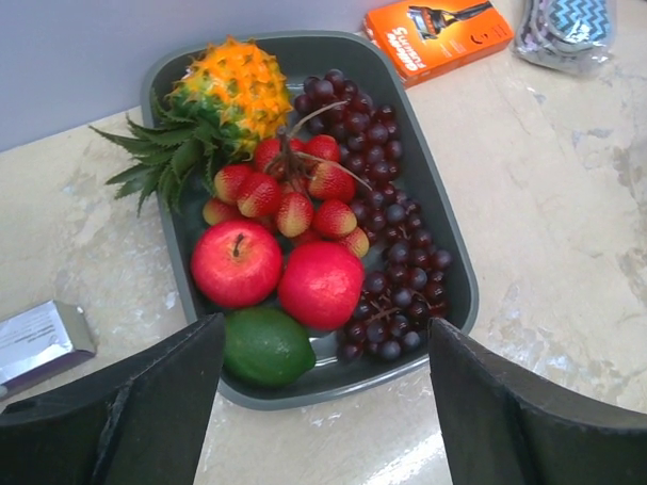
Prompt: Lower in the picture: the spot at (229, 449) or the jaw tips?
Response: The spot at (229, 449)

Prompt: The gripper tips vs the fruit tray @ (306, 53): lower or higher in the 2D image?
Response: Lower

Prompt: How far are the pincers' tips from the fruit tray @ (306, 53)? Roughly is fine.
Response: Approximately 38cm

